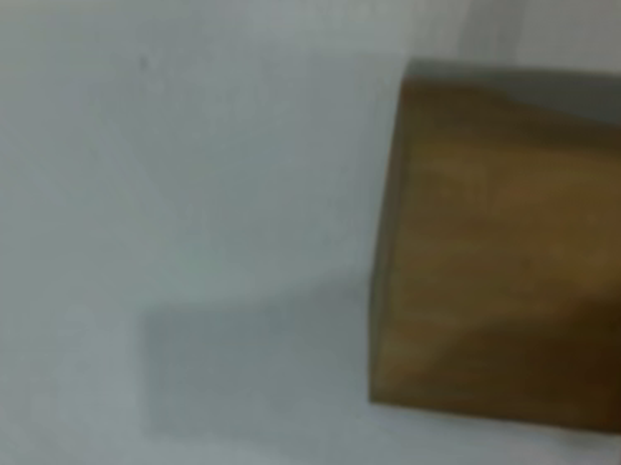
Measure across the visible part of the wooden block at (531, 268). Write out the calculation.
Actual size ≈ 3.4 cm
Opposite edges: (510, 418), (554, 117)
Size in the image = √((554 − 510)² + (418 − 117)²) = 304 px
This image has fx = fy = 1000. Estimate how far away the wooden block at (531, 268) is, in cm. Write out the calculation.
Depth = focal length × actual size / size in the image = 1000 × 3.4 / 304 = 11.2 cm
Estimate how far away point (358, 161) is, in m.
0.131
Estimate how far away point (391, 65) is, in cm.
12.5
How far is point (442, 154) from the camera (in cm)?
10.7
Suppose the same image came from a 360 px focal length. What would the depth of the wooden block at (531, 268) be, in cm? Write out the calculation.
Depth = focal length × actual size / size in the image = 360 × 3.4 / 304 = 4.0 cm
